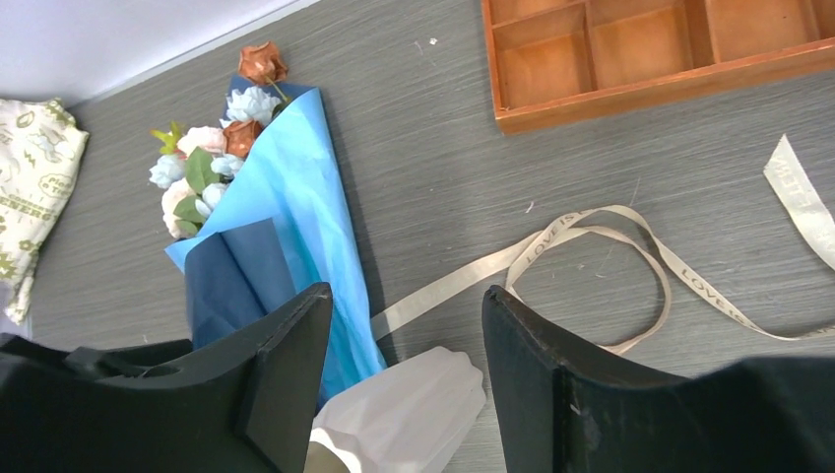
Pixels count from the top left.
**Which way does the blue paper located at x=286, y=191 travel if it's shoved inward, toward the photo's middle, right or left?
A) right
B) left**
A

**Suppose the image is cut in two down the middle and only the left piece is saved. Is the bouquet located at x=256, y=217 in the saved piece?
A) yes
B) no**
A

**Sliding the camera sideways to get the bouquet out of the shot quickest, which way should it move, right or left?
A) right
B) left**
A

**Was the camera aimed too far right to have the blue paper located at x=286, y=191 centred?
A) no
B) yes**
B

